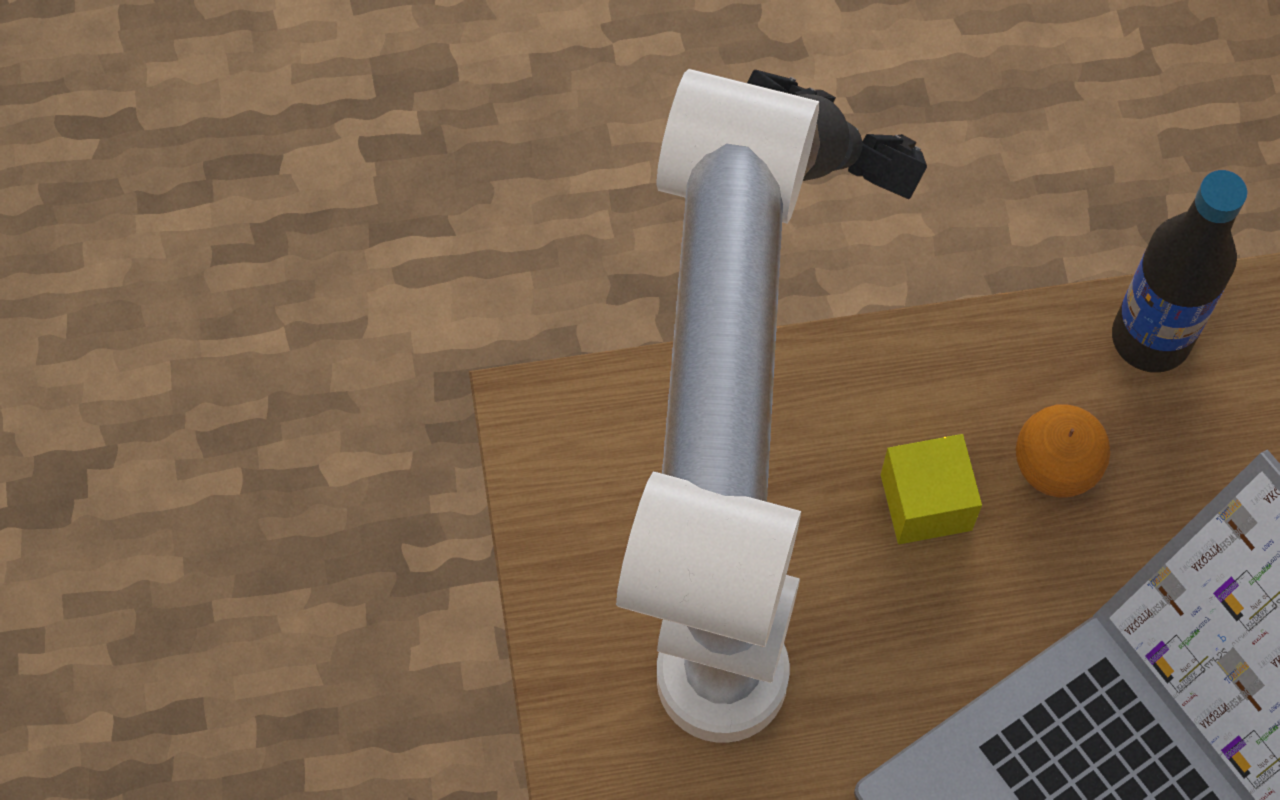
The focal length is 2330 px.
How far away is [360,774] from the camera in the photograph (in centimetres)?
236.8

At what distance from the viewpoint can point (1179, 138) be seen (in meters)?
2.641

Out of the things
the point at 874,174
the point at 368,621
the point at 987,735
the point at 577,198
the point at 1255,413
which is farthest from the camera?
the point at 577,198

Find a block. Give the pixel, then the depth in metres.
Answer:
[930, 489], 1.612 metres

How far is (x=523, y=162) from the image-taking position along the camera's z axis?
8.639ft

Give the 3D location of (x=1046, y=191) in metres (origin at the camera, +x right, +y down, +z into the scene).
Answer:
(0.457, -0.235, 2.616)

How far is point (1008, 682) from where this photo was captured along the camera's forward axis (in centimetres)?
160.4

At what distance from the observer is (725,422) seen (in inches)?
45.46

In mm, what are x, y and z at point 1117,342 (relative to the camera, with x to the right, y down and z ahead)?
(350, -42, 1703)

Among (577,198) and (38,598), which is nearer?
(38,598)

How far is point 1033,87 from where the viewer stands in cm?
266.7

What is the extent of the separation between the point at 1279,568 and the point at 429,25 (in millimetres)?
1474

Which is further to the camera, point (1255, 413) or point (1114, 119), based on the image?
point (1114, 119)

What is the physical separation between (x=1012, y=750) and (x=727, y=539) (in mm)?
550

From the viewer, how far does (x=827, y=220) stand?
2604 millimetres

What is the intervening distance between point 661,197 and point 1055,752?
116.2cm

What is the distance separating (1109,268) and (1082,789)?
3.636ft

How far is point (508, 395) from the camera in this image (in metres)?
1.699
